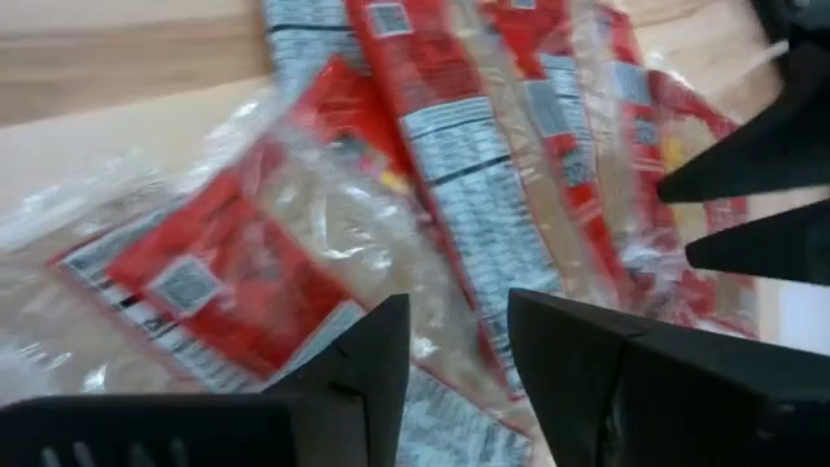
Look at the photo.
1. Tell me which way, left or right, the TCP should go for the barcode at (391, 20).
left
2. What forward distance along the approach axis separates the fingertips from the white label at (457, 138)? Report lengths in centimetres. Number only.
6.9
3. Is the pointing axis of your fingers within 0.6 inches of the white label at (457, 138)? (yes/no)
No
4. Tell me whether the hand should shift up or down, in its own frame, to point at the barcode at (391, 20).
up
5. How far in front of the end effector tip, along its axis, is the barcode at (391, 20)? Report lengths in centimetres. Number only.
7.9
